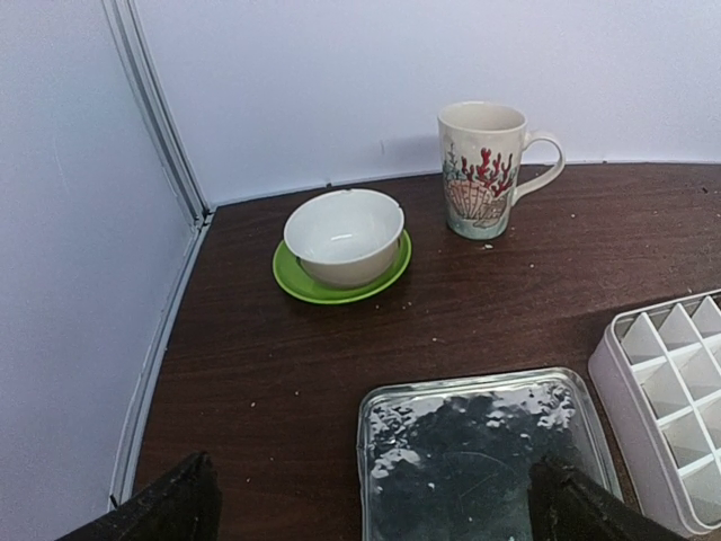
(1) Sideways direction to move the gripper toward the patterned mug?
(1) right
(2) left
Solution: 1
(2) State whether the green saucer at (291, 281) lies to the right or left of the tray at (448, 448) as seen in the image.
(1) left
(2) right
Solution: 1
(3) gripper needs to back off from the patterned mug — up or down in the frame?
(1) up
(2) down
Solution: 2
(4) If the gripper moves 0.45 m forward, will its fingertips overshoot the green saucer at (291, 281)?
(1) Yes
(2) No
Solution: 1
